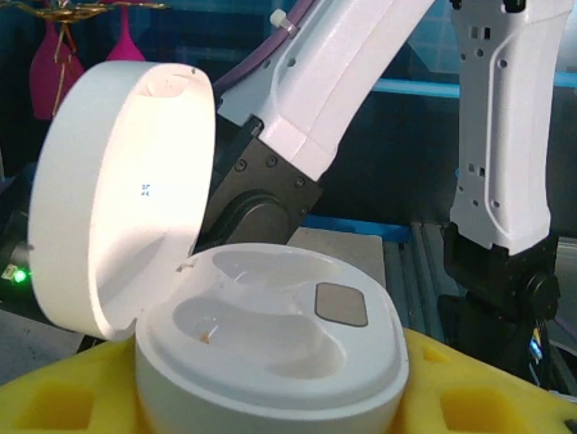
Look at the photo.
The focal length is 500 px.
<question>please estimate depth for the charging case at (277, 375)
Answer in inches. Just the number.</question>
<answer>3.0</answer>
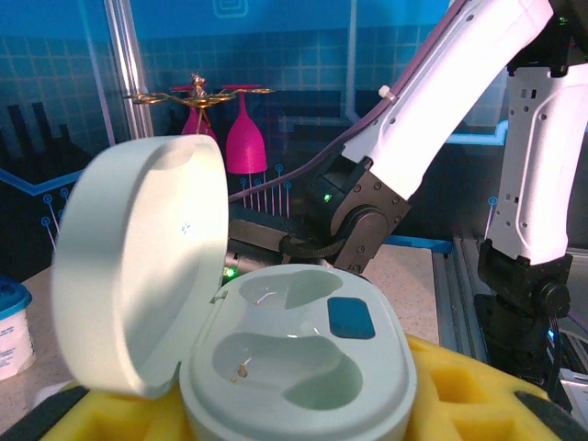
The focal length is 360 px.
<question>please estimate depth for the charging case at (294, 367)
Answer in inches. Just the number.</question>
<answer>2.4</answer>
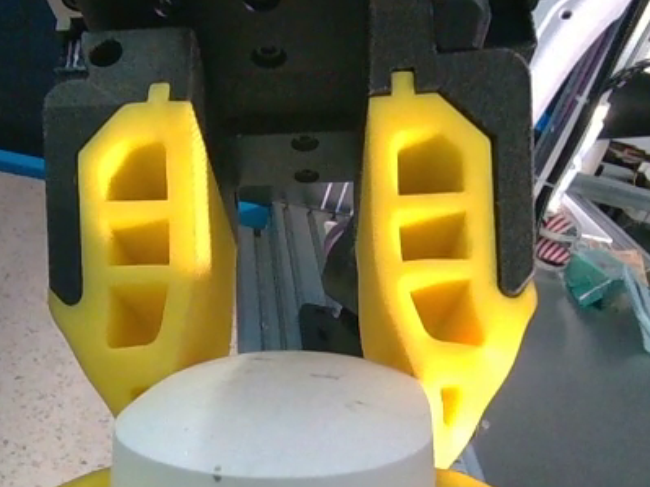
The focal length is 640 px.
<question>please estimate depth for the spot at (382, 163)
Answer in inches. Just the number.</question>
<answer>4.1</answer>
